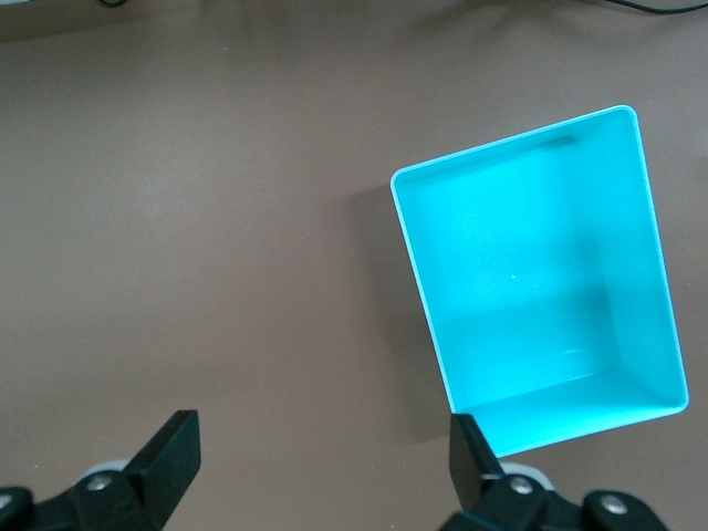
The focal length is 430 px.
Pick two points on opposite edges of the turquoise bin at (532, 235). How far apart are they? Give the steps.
True size ≈ 25.3 cm
Opposite edges: (426, 314), (661, 256)
Apparent size = √((661 − 426)² + (314 − 256)²) = 242 px
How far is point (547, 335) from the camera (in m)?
0.535
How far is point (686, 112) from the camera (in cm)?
49.5
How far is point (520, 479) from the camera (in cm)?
10.5
